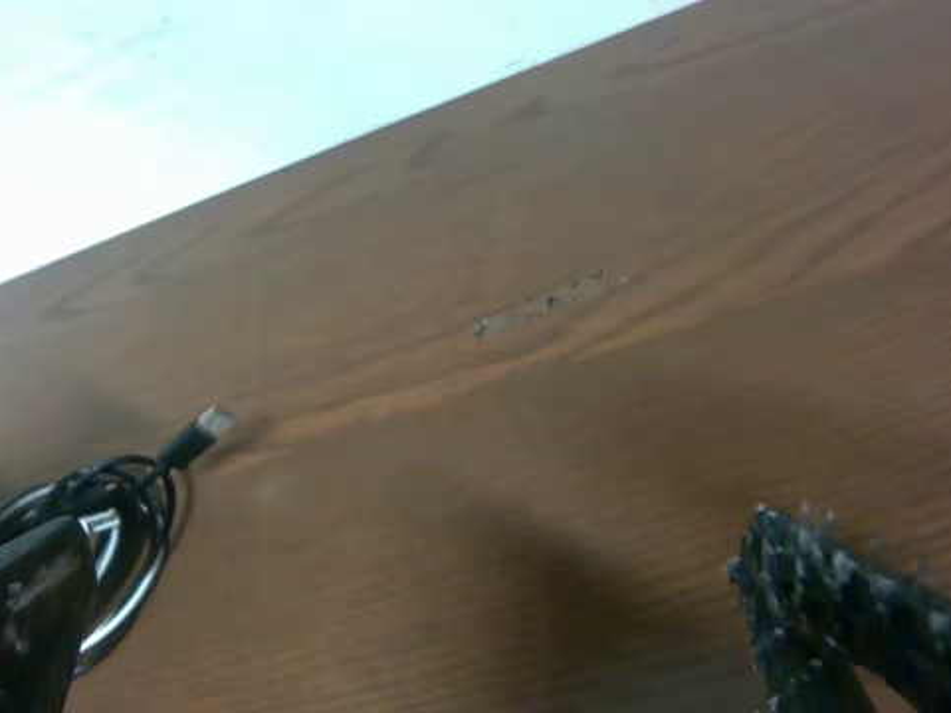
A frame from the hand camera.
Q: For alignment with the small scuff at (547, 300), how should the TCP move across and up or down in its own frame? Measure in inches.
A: 2.8 inches to the right / 1.5 inches down.
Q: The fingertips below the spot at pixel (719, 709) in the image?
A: No.
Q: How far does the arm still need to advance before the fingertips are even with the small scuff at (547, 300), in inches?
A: 9.2 inches.
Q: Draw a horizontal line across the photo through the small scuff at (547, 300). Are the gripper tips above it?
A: No.
